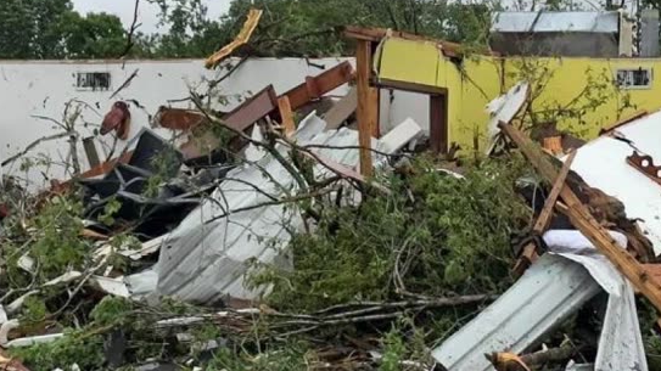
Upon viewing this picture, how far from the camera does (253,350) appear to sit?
31.2 ft

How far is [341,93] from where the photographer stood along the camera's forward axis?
14.3m

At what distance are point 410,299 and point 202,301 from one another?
215cm

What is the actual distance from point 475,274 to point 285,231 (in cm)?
191

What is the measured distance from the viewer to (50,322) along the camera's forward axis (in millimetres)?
10732

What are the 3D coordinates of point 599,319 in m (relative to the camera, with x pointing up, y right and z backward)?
(-0.82, 1.64, -8.60)

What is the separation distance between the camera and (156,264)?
11817 millimetres

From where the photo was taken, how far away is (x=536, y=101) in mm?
14291

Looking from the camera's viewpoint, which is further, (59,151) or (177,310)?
(59,151)

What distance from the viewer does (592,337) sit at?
8552 mm

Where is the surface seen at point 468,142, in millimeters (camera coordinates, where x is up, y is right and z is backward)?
(435, 1413, -14553)

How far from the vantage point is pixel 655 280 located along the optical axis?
846cm

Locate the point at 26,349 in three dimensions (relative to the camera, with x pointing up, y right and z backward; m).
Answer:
(-1.10, -2.04, -9.95)

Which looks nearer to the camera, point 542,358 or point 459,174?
point 542,358

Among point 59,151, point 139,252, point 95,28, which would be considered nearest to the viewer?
point 139,252

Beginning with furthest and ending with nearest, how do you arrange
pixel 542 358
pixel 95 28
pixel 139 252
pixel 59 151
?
1. pixel 95 28
2. pixel 59 151
3. pixel 139 252
4. pixel 542 358

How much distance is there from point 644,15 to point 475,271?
9.68m

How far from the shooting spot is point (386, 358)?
8464 millimetres

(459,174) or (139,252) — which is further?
(139,252)

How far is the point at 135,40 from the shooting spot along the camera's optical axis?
31157mm

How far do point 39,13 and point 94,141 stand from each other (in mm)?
24430

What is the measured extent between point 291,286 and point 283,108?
3.65 meters

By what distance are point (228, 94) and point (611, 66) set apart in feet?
13.1
